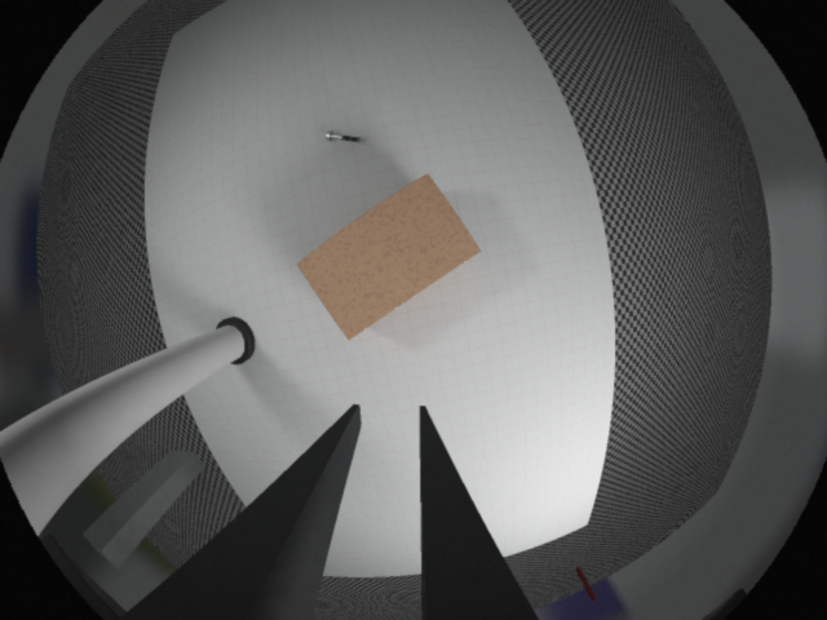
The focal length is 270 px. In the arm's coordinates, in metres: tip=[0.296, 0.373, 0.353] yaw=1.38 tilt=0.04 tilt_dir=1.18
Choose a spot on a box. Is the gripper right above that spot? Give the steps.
Box: at (388, 256)
Going straight down, the gripper lands at: (401, 302)
Offset right in the picture ~ -0.015 m
Offset up in the picture ~ 0.071 m
Picture right, in the arm's axes = (cos(yaw), sin(yaw)) = (cos(1.38), sin(1.38)) = (0.190, 0.982)
Picture up, in the arm's axes = (-sin(yaw), cos(yaw)) = (-0.982, 0.190)
Move = offset right * picture right + offset up * picture up = -0.015 * (0.190, 0.982) + 0.071 * (-0.982, 0.190) = (-0.073, -0.001) m
Goal = tip + move = (0.296, 0.373) + (-0.073, -0.001) = (0.223, 0.372) m
Distance to move = sqrt((-0.073)**2 + (-0.001)**2) = 0.073 m
Lined up (within 0.02 m)? 0.073 >= 0.02, so no
